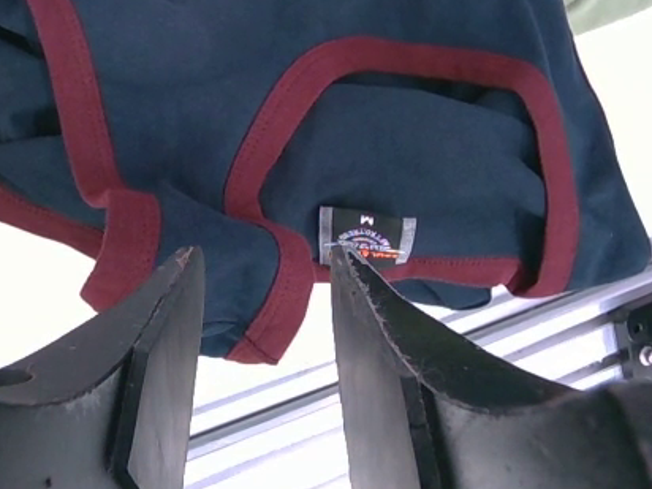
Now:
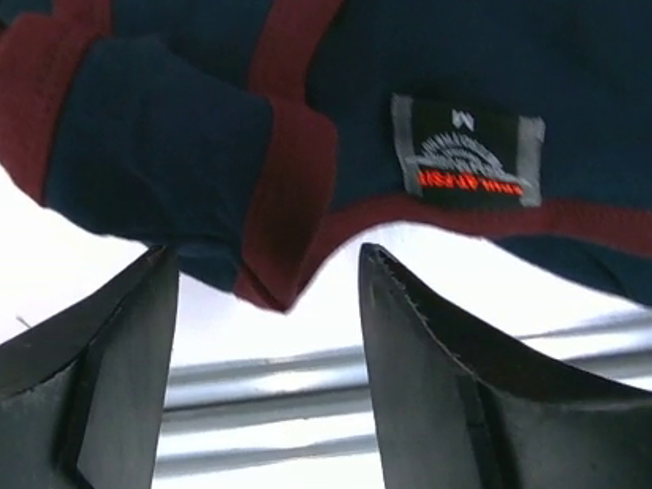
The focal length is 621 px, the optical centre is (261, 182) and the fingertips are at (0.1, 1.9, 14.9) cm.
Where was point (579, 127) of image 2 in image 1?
[425, 213]
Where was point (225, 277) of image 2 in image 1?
[221, 348]
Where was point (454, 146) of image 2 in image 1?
[360, 235]
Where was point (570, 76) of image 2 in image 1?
[421, 186]
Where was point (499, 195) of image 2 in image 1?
[382, 259]
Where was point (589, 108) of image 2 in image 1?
[432, 203]
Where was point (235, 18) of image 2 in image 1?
[211, 164]
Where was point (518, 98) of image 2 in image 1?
[391, 201]
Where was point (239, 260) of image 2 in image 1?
[240, 334]
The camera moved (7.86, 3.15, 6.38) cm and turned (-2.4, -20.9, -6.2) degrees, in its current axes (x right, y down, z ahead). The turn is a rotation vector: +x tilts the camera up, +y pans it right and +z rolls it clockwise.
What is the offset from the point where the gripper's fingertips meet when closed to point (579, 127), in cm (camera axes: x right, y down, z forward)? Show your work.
Match in image 1: (425, 213)
Lens distortion: small
Without the rotation = (425, 213) rotated by (2.4, 20.9, 6.2) degrees = (702, 225)
Disparity in x = 702 − 579 = 123 px
Pixels from centre = 702 − 261 = 441 px
Depth = (focal length × move right − pixels from centre × move ahead) / disparity = (621 × 7.86 − 441 × 6.38) / 123 = (4881.06 − 2813.58) / 123 = 2067.48 / 123 = 16.8 cm
Right of the camera = (x − centre x) × depth / focal length = (579 − 261) × 16.8 / 621 = 8.6 cm
Down from the camera = (y − centre y) × depth / focal length = (127 − 182) × 16.8 / 621 = -1.5 cm
From the fingertips = (right, down, depth) − fingertips = (8.6, -1.5, 16.8) − (0.1, 1.9, 14.9) = (8.5, -3.4, 1.9) cm
If I closed now, would that point be between the fingertips? no
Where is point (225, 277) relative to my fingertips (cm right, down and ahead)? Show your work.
Match in image 1: (221, 348)
Lens distortion: small
Without the rotation = (221, 348) rotated by (2.4, 20.9, 6.2) degrees = (435, 333)
Disparity in x = 435 − 225 = 210 px
Pixels from centre = 435 − 261 = 174 px
Depth = (focal length × move right − pixels from centre × move ahead) / disparity = (621 × 7.86 − 174 × 6.38) / 210 = (4881.06 − 1110.12) / 210 = 3770.94 / 210 = 18.0 cm
Right of the camera = (x − centre x) × depth / focal length = (225 − 261) × 18.0 / 621 = -1.0 cm
Down from the camera = (y − centre y) × depth / focal length = (277 − 182) × 18.0 / 621 = 2.8 cm
From the fingertips = (right, down, depth) − fingertips = (-1.0, 2.8, 18.0) − (0.1, 1.9, 14.9) = (-1.1, 0.9, 3.1) cm
If I closed now, would that point be between the fingertips? no
